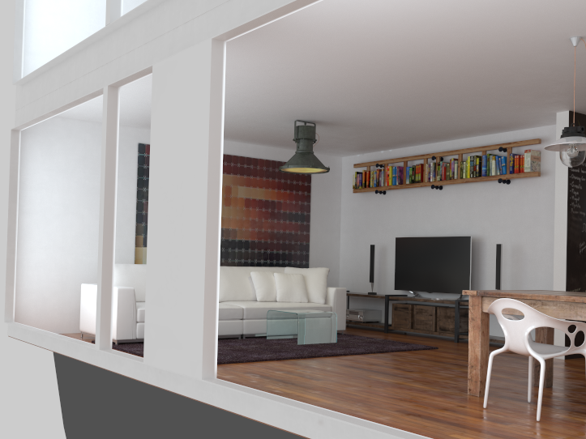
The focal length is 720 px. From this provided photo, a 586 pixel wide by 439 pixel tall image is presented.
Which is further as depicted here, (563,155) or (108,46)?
(108,46)

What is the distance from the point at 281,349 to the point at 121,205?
9.49 feet

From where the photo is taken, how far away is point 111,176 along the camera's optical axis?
18.5ft

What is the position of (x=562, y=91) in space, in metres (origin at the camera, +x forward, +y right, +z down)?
(6.69, 2.43, -1.15)

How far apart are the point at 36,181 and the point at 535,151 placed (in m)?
5.62

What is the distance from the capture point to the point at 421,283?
366 inches

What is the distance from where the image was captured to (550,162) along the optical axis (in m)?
8.19

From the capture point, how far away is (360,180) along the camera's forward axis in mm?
10332

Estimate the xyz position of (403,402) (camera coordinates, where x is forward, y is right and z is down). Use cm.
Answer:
(471, 72, 120)

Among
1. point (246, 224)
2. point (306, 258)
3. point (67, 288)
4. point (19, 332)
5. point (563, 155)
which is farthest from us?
point (306, 258)

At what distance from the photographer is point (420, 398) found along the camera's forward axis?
191 inches

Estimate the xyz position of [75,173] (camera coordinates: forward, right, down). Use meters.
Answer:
(8.33, -2.55, -0.54)

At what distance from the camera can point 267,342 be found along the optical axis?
25.6ft

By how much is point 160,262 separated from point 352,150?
5842 mm

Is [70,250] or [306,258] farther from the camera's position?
[306,258]

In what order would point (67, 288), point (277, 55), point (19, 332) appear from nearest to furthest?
point (277, 55) → point (19, 332) → point (67, 288)

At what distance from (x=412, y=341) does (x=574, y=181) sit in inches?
101

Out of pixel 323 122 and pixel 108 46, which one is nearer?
pixel 108 46

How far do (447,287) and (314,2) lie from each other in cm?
579

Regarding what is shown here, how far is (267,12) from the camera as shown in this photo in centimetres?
398

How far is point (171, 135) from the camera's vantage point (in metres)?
4.78

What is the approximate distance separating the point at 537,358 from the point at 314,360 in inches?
102

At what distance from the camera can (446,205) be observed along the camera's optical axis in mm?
9302
